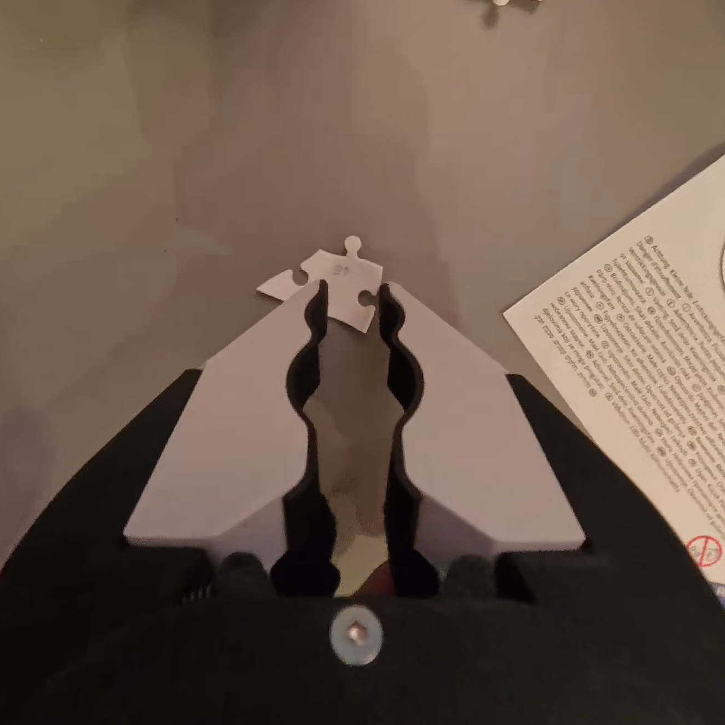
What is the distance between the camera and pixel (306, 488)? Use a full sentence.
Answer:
The z-distance from the camera to pixel (306, 488) is 7.3 centimetres.
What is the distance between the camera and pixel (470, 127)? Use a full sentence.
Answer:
The z-distance from the camera to pixel (470, 127) is 14.6 centimetres.
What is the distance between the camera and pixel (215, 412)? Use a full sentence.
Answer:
The z-distance from the camera to pixel (215, 412) is 8.4 centimetres.
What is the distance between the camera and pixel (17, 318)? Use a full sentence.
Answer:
The z-distance from the camera to pixel (17, 318) is 15.8 centimetres.
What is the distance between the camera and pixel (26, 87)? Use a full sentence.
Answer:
The z-distance from the camera to pixel (26, 87) is 14.5 centimetres.
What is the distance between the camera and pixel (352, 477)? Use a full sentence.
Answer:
The z-distance from the camera to pixel (352, 477) is 16.5 centimetres.
